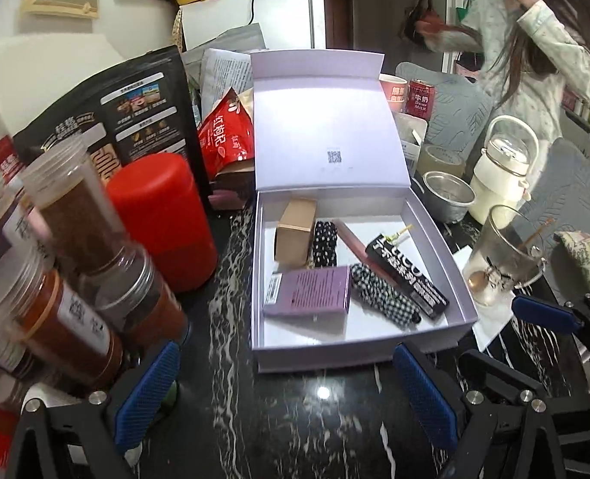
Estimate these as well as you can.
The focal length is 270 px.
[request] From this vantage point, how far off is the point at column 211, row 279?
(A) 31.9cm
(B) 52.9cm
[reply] A
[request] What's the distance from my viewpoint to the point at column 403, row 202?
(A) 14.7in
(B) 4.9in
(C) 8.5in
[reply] A
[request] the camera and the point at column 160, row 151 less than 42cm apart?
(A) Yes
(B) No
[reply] A
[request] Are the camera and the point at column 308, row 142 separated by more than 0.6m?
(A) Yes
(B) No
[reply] B
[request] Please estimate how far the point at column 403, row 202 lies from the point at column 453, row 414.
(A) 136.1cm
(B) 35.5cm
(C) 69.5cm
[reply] B
